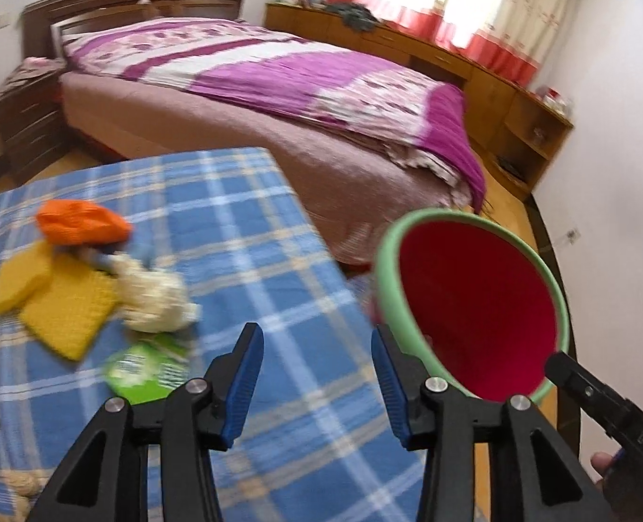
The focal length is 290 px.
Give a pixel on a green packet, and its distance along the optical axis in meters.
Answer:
(145, 368), 0.142 meters

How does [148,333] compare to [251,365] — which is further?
[148,333]

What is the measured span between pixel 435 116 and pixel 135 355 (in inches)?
40.45

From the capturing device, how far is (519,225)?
5.431 ft

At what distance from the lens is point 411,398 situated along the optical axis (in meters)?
0.074

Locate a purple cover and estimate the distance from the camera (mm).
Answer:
(300, 86), 693 mm

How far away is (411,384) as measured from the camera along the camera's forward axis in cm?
8.0

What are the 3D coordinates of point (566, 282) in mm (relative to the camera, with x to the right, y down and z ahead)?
(1281, 121, 1112)

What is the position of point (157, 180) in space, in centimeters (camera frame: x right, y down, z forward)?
(-18.9, -9.2, 28.8)

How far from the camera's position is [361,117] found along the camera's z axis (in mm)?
642

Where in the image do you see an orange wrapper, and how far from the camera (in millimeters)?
[81, 227], 166 millimeters

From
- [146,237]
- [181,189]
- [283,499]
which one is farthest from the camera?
[181,189]

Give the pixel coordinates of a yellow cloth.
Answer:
(55, 306)

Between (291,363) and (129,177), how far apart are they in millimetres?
282

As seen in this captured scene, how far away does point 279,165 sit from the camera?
67.7 cm

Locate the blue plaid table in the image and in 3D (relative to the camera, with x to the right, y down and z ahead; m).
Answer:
(253, 237), at (-0.064, -0.022, 0.267)

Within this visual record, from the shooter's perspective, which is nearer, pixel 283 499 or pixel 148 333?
pixel 283 499

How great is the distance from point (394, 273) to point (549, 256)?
1.728m

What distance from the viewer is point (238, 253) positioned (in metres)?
0.251

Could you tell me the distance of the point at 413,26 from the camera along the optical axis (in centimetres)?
219.2

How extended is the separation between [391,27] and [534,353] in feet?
11.027

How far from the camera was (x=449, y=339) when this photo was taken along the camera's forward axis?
0.447 m
